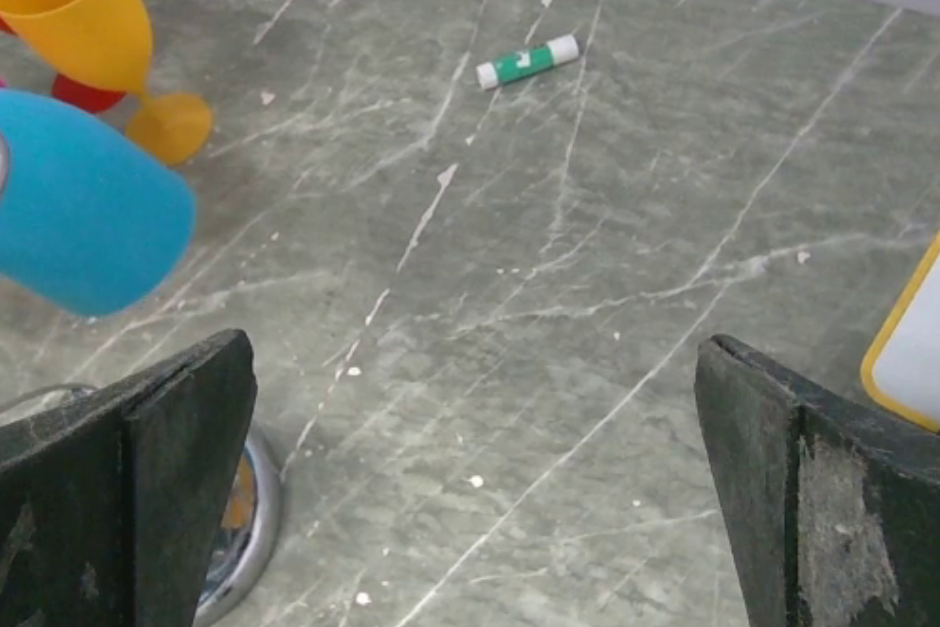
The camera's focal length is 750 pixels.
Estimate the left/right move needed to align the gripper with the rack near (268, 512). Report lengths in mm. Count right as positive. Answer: -140
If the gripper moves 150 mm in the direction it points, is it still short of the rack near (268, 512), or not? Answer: No
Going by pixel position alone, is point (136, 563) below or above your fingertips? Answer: Below
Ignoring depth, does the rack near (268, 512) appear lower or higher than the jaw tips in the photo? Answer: Lower
